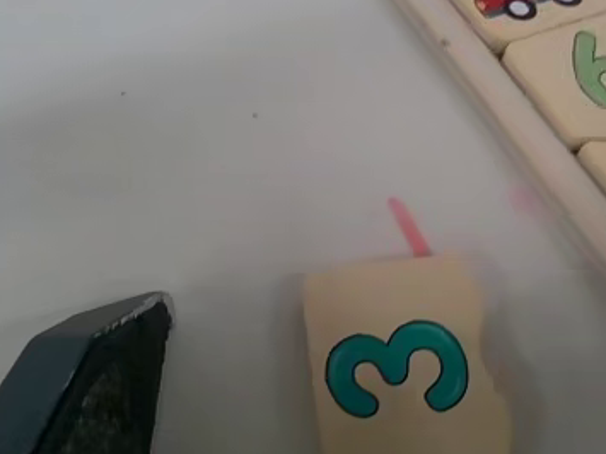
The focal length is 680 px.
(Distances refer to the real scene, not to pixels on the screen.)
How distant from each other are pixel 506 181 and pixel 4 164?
0.096 meters

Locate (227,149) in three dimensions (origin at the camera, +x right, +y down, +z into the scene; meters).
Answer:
(-0.014, -0.015, 0.130)

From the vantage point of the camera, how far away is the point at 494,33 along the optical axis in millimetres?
140

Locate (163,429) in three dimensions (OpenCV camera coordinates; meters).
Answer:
(-0.021, 0.031, 0.101)

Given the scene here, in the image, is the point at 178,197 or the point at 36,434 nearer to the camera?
the point at 36,434

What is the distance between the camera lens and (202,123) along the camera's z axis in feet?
0.438

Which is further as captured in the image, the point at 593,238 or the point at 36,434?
the point at 593,238

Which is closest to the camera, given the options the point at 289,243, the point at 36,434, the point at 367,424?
the point at 36,434

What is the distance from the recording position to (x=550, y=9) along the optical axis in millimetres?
144

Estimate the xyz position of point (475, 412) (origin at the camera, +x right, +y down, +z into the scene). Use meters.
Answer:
(0.026, 0.028, 0.099)

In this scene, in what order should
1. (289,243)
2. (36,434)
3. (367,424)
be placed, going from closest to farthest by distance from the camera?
(36,434)
(367,424)
(289,243)

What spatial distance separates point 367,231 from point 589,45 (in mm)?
65

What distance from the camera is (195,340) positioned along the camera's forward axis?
110mm

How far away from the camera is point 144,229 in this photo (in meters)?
0.121

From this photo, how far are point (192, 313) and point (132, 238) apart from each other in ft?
0.060

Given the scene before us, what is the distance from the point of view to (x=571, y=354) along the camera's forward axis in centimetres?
11.0

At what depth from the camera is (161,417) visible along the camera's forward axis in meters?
0.102

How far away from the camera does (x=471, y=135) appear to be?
0.438 feet

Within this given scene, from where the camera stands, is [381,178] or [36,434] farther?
[381,178]

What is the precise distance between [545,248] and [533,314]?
0.046 ft

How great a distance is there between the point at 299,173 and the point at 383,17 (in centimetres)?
4.8

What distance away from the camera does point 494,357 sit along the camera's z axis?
11.0cm

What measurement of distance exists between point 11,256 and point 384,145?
7.2 centimetres
